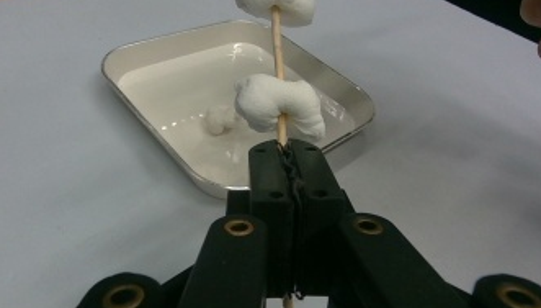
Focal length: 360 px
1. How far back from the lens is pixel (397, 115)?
28.9 centimeters or so.
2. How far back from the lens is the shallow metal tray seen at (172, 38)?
27.0 centimeters or so.
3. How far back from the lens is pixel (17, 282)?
14.4 centimeters or so.
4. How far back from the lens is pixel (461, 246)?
20.9 centimeters or so.
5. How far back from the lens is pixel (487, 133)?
29.5 centimeters or so.
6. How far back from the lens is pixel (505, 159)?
27.6 centimeters or so.
